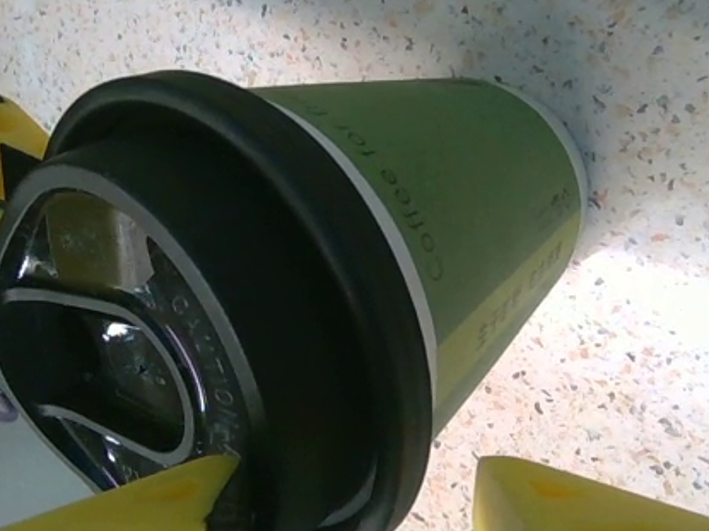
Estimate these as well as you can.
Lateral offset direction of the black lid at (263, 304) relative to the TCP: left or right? Left
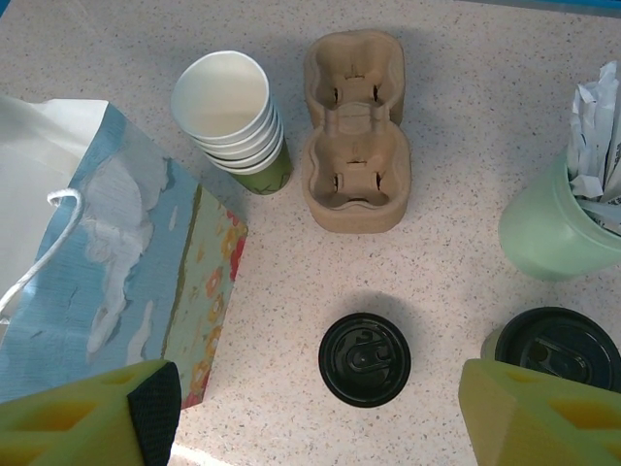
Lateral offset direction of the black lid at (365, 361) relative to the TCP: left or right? Right
